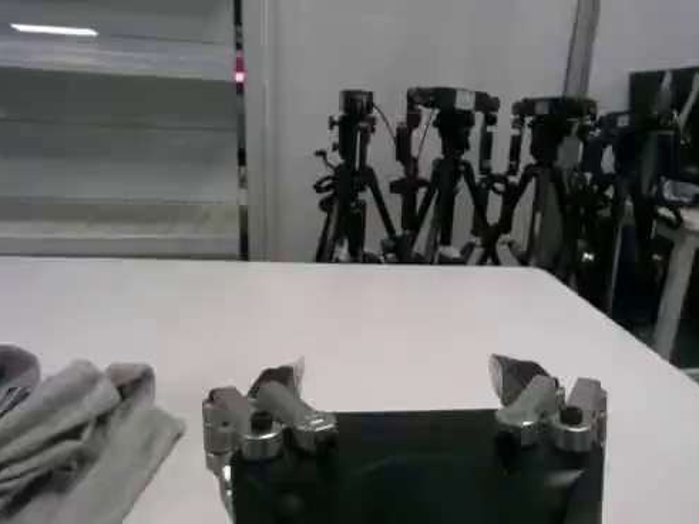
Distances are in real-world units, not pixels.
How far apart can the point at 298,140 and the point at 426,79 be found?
48.5cm

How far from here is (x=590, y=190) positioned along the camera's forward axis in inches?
49.87

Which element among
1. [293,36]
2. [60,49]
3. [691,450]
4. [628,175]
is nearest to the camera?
[691,450]

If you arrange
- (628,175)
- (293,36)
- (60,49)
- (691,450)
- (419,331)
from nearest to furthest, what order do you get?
(691,450) → (419,331) → (60,49) → (628,175) → (293,36)

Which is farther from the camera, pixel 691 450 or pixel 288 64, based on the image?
pixel 288 64

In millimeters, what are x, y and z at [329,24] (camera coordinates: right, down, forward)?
(-60, -754, 1520)

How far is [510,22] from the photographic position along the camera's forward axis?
158.0 centimetres

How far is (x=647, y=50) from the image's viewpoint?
1.638m

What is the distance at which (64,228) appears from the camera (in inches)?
44.03

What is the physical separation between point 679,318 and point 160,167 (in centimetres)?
155.6

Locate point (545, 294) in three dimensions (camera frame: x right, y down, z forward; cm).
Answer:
(26.4, 4.3, 61.0)

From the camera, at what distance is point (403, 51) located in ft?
5.156

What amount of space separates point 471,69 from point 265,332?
4.705 feet

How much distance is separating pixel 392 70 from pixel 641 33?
92.9cm

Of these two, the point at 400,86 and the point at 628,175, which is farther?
the point at 400,86

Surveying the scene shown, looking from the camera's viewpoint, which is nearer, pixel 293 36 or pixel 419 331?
pixel 419 331

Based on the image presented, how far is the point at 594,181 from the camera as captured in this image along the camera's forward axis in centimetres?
125.5

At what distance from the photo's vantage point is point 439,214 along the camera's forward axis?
49.14 inches

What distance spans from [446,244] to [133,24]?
3.381 feet

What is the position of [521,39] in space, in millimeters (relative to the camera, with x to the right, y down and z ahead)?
(600, -773, 1597)

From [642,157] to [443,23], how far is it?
0.776 metres

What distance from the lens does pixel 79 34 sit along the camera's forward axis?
4.314ft

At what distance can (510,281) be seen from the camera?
2.136 feet
